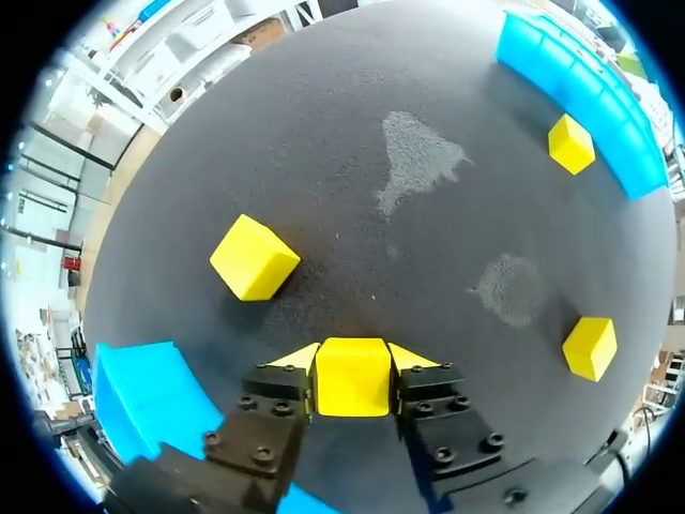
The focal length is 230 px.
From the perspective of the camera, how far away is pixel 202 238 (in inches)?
5.26

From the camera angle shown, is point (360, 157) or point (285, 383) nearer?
point (285, 383)

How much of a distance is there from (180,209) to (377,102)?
0.17 m

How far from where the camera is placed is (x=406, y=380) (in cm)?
7.0

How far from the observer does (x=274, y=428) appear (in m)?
0.05

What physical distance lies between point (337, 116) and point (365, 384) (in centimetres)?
15.9

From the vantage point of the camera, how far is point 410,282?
11.2 cm

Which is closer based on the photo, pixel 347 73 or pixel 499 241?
pixel 499 241

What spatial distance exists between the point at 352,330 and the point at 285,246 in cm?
5.6

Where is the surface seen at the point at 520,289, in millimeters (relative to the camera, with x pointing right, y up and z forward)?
(96, -16, 103)

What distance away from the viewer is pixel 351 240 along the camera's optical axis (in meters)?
0.12

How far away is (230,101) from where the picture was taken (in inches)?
6.01

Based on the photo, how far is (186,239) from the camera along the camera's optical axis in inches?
5.36

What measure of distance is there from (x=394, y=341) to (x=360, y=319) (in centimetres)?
2.1

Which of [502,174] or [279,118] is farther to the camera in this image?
[279,118]

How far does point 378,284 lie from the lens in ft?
0.38

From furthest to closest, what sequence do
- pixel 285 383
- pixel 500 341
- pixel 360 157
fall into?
pixel 360 157, pixel 500 341, pixel 285 383

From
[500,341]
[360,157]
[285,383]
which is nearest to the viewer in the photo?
[285,383]

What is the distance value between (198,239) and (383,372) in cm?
14.7

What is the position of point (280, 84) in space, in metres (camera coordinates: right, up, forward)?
(-0.064, 0.157, 0.146)

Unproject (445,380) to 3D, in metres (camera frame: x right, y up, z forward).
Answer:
(0.033, -0.042, 0.067)

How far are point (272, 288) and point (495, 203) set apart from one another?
0.442ft

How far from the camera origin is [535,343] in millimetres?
97
